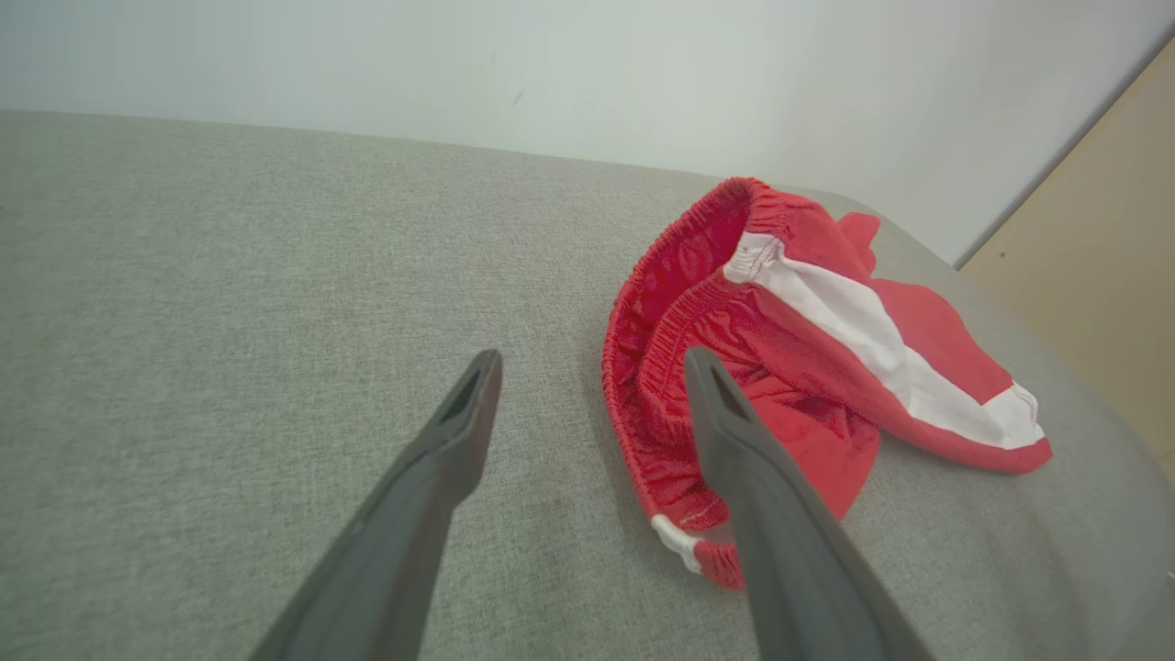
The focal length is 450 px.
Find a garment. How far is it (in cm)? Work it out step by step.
Position in the image: (850, 354)
Opposite edges: (729, 180), (856, 496)
Size in the image = √((856 − 729)² + (496 − 180)²) = 341 px
Real size ≈ 14.5 cm
Depth = focal length × real size ÷ size in the image = 450 × 14.5 ÷ 341 = 19.1 cm
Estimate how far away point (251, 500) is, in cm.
13.5
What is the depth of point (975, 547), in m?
0.22
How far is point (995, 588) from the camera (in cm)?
21.2
